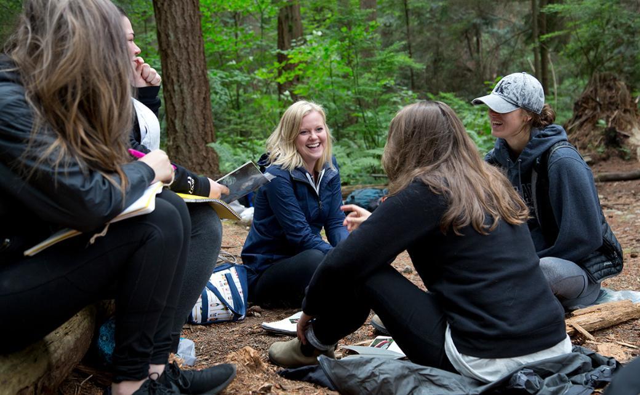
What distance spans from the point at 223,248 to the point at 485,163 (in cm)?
345

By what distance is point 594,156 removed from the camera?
30.8 feet

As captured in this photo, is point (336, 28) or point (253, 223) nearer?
point (253, 223)

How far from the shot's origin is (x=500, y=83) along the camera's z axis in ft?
12.0

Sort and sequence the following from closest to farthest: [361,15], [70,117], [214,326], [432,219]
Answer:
[70,117], [432,219], [214,326], [361,15]

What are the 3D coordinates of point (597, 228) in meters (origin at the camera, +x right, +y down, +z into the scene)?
(1.62, 0.18, 3.31)

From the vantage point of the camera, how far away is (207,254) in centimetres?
263

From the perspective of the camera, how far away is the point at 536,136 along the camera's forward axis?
11.6 feet

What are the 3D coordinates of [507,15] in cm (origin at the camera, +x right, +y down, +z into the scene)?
(552, -537, 1670)

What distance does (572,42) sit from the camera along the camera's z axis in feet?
40.2

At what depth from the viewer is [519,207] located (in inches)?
97.1

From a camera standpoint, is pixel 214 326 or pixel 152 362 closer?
pixel 152 362

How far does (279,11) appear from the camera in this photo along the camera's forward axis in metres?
11.5

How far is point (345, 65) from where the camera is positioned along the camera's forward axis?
9336mm

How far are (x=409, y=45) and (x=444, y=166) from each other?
1346cm

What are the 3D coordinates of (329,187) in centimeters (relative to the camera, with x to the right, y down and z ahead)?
(7, -8, 408)

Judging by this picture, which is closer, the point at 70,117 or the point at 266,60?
the point at 70,117

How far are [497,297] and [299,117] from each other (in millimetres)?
2204

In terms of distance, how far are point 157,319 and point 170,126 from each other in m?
6.10

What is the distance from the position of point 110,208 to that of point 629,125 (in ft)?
31.9

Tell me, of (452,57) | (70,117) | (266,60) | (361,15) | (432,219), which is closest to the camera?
(70,117)

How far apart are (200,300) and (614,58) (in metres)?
10.6

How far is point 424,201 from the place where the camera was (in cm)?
227
